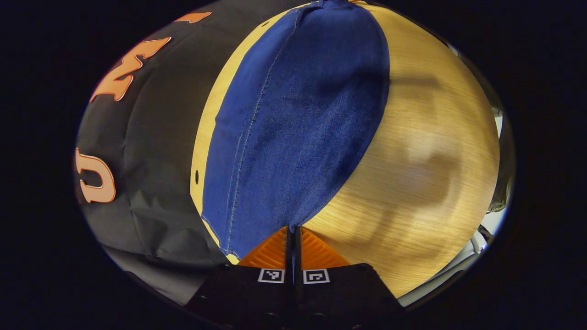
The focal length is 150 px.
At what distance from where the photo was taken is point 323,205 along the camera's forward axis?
0.13 metres

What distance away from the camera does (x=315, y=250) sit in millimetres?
95

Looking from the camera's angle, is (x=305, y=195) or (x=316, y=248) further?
(x=305, y=195)

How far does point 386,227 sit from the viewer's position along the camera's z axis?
0.290 feet

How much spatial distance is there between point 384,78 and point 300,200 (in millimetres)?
157

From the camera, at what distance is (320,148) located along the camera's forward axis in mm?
128

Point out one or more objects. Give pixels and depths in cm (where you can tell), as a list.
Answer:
- pale wooden table [413,174]
- dark blue denim jeans [293,119]: 15.2 cm

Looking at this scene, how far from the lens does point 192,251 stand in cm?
51.8

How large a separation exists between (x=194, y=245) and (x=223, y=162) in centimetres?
70.9

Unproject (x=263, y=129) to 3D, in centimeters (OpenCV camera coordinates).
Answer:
(-3.8, -5.6, 18.2)

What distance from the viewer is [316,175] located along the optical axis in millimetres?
132

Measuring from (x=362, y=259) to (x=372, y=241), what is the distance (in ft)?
0.07

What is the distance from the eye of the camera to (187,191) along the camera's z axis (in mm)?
642

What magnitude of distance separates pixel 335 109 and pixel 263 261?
0.15 m

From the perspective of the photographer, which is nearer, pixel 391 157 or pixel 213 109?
pixel 391 157

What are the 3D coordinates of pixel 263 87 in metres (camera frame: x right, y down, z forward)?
(-0.046, -0.141, 0.193)

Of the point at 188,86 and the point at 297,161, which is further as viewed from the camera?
the point at 188,86

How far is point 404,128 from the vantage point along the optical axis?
0.08 m
